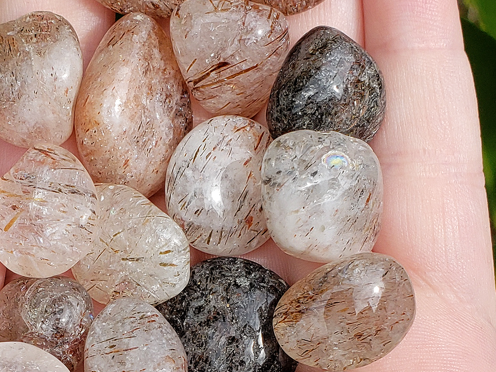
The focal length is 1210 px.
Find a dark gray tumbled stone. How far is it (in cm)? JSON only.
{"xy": [230, 335], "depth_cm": 18.0}
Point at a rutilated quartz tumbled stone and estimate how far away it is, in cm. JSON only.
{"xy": [132, 105], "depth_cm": 18.8}
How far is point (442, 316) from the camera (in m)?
0.181
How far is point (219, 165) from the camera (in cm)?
18.7
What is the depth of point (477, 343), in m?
0.180
